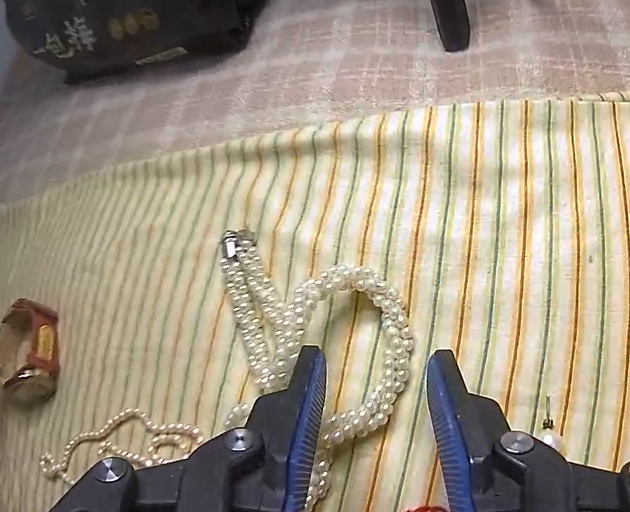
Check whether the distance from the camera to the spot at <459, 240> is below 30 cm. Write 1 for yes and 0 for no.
1

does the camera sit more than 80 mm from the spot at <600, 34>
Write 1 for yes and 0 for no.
1

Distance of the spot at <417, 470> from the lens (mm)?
I'd estimate 121 mm.

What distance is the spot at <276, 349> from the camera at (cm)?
Roughly 15.3 cm from the viewpoint.

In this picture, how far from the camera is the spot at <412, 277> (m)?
Maybe 0.144 m.

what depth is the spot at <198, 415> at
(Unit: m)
Looks like 0.160 m.

